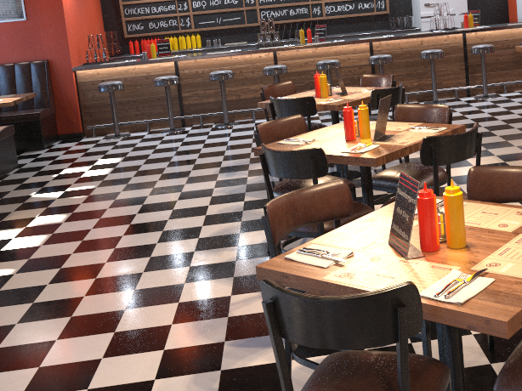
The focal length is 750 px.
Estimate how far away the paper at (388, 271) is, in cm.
241.1
